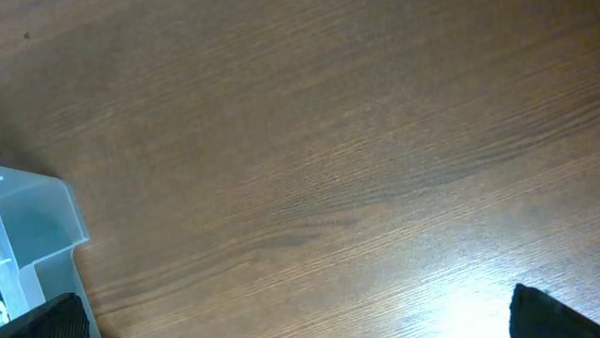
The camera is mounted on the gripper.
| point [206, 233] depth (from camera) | 38 centimetres |
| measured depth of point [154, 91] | 39 centimetres |
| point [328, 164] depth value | 38 centimetres |
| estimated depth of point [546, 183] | 38 centimetres |
